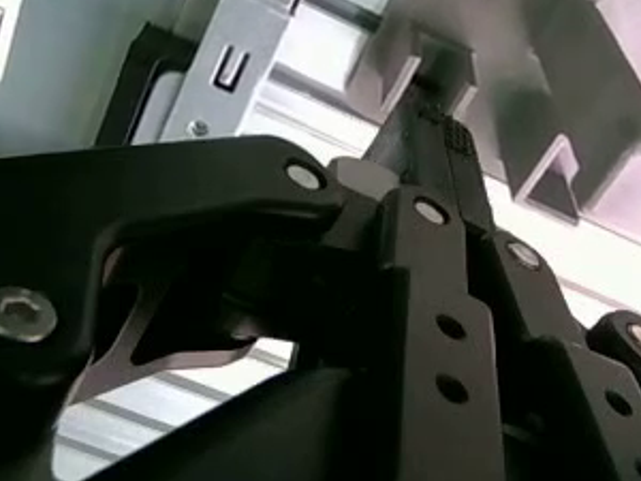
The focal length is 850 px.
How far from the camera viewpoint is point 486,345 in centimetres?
9.5

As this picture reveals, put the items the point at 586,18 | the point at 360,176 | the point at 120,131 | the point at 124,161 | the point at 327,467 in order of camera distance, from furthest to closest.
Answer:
the point at 586,18 > the point at 120,131 > the point at 360,176 > the point at 124,161 > the point at 327,467

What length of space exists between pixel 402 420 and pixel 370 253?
0.133ft

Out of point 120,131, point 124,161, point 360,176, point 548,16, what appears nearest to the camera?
point 124,161

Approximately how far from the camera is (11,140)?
22.7 centimetres

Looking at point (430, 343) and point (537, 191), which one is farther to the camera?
point (537, 191)

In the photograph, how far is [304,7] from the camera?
0.36m

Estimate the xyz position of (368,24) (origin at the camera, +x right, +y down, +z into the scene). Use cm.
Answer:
(2.1, -9.4, 36.6)

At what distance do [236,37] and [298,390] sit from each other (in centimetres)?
12.2

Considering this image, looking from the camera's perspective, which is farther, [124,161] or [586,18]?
[586,18]

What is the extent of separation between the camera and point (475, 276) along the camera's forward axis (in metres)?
0.12

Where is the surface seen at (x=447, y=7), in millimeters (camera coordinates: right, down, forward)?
(54, -99, 353)

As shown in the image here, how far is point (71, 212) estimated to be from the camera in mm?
92

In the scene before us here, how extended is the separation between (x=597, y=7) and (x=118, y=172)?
29.7cm

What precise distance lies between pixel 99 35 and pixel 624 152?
143 mm

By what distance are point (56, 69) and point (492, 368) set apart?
0.525ft

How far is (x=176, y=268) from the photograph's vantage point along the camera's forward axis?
107 millimetres

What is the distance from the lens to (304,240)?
0.379 feet

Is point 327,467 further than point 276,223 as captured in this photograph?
No

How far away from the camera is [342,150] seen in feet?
1.32

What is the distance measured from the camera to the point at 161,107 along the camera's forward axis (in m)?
0.21

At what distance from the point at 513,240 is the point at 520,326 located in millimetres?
23

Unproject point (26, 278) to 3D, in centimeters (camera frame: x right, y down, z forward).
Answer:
(-2.8, 0.4, 8.1)
